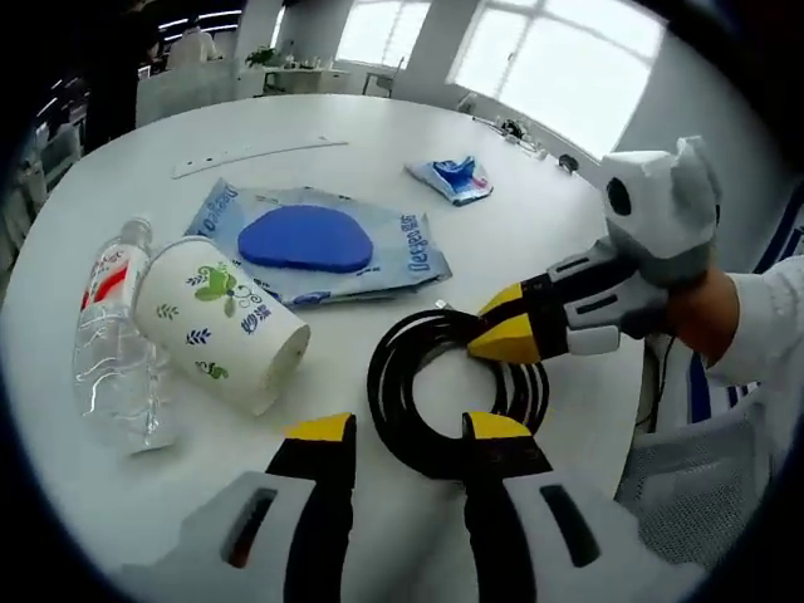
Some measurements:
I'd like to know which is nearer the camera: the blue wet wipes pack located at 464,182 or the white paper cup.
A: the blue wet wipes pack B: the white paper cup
B
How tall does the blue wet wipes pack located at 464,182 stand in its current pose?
3.2 centimeters
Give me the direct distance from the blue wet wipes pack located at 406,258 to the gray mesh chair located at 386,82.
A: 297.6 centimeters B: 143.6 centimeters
A
